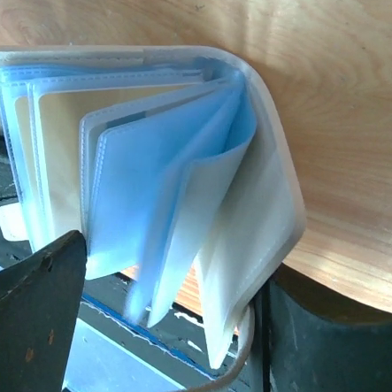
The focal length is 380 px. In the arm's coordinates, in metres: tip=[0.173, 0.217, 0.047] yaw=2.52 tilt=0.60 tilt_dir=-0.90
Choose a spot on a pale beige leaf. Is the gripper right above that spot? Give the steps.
Pale beige leaf: at (60, 133)
Spot straight below the gripper: (159, 239)
Error right in the image ~ -0.023 m
Error up in the image ~ 0.050 m
Image right, in the arm's axes = (cos(yaw), sin(yaw)) = (cos(2.52), sin(2.52)) = (-0.813, 0.582)
Image up, in the arm's axes = (-sin(yaw), cos(yaw)) = (-0.582, -0.813)
Move = error right * image right + error up * image up = -0.023 * (-0.813, 0.582) + 0.050 * (-0.582, -0.813) = (-0.010, -0.054) m
Goal = tip + move = (0.173, 0.217) + (-0.010, -0.054) = (0.163, 0.163) m
Length of the move = sqrt((-0.010)**2 + (-0.054)**2) = 0.055 m
Lined up (within 0.02 m)? 0.055 >= 0.02, so no
